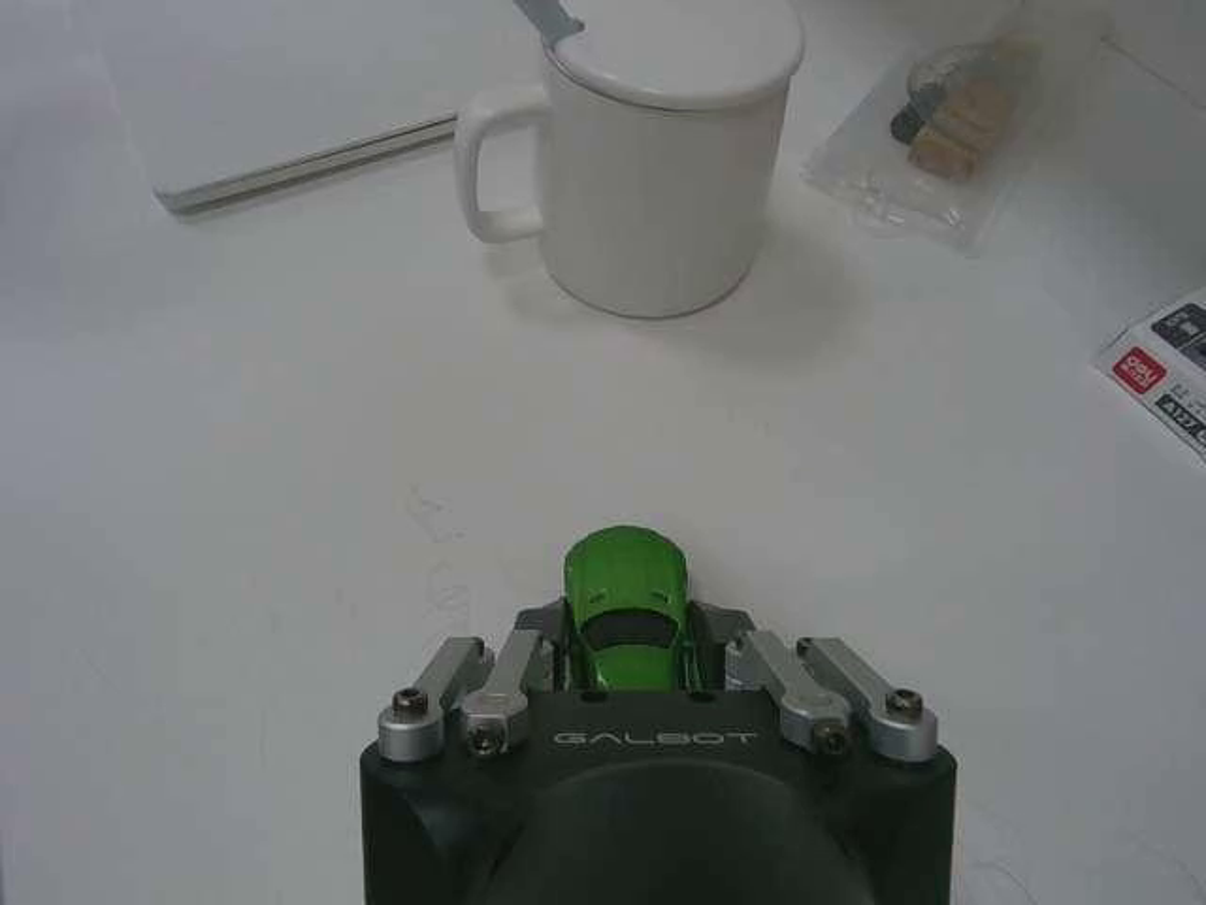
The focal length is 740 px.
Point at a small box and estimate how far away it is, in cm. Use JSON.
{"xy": [1157, 359], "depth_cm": 26.7}
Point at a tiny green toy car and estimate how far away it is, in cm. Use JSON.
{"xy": [626, 574], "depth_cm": 22.0}
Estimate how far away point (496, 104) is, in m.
0.24
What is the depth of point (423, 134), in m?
0.34
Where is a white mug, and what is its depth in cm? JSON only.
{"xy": [647, 212], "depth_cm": 25.0}
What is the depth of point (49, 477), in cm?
24.9
